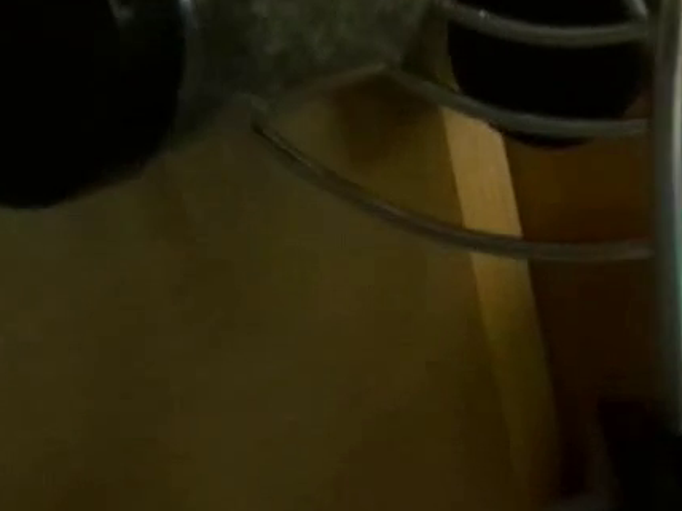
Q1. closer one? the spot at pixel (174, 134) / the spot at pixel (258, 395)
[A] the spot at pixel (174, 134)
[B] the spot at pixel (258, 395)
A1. A

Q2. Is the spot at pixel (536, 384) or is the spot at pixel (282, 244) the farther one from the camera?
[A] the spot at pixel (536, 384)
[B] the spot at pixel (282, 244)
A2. A

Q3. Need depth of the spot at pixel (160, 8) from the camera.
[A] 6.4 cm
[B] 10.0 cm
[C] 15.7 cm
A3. C

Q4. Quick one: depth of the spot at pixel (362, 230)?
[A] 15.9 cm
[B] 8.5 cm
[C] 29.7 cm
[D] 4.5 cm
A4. C

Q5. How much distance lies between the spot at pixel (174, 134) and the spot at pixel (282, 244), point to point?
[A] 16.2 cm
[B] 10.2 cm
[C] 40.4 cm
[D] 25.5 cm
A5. B

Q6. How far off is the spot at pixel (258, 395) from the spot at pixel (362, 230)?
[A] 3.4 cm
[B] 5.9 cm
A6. B

